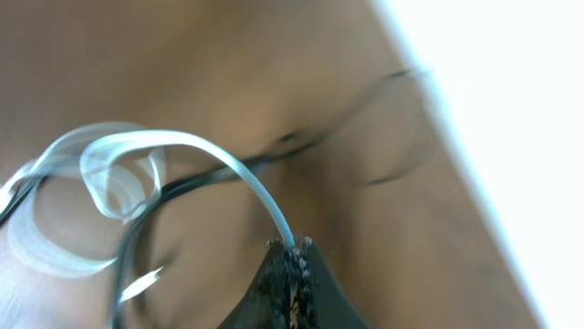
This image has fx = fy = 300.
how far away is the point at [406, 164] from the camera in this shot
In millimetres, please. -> Depth: 480 millimetres.
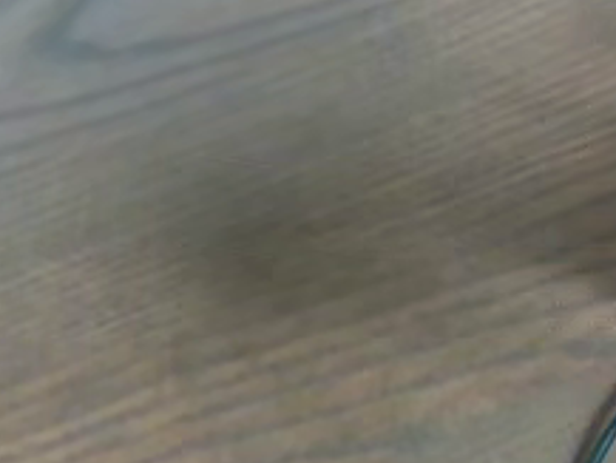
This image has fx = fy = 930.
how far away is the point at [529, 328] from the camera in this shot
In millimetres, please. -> Depth: 363 millimetres.
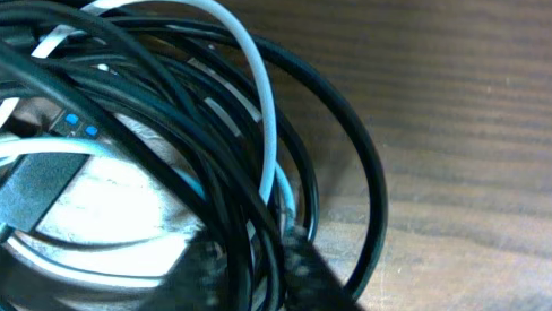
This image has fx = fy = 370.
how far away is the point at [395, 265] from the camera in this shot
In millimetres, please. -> Depth: 131 millimetres.
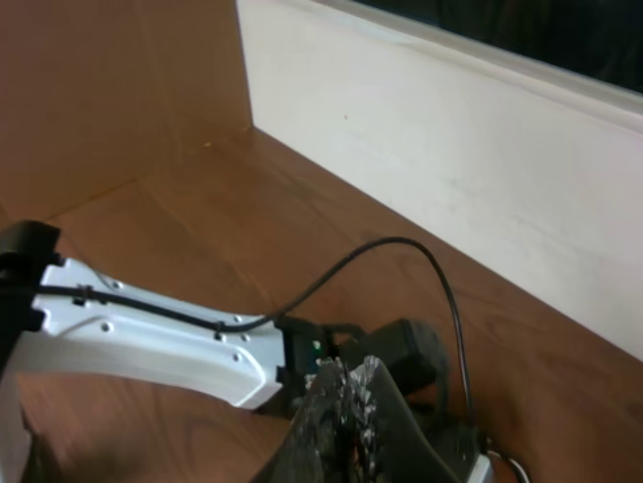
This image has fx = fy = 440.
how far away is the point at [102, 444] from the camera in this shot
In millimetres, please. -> Depth: 629 millimetres.
